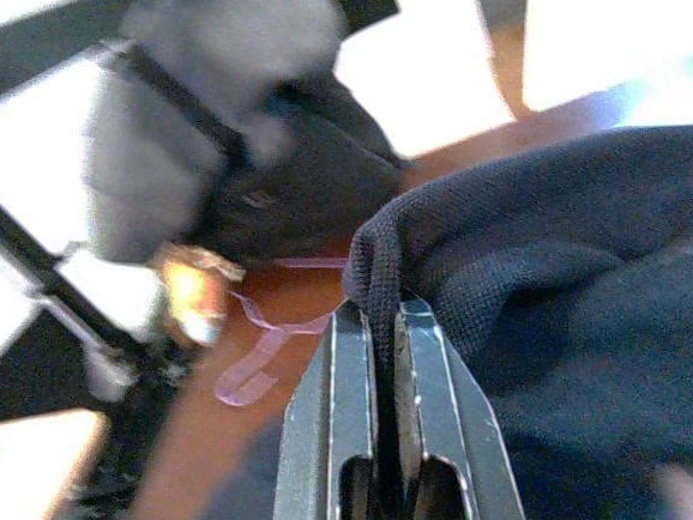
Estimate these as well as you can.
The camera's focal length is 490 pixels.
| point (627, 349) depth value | 10.7 cm |
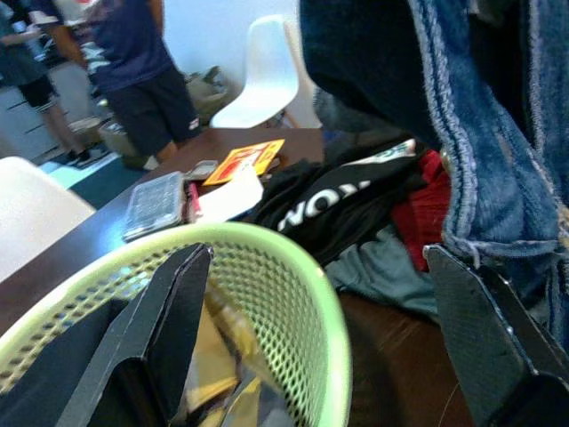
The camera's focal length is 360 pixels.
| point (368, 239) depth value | 35.4 cm |
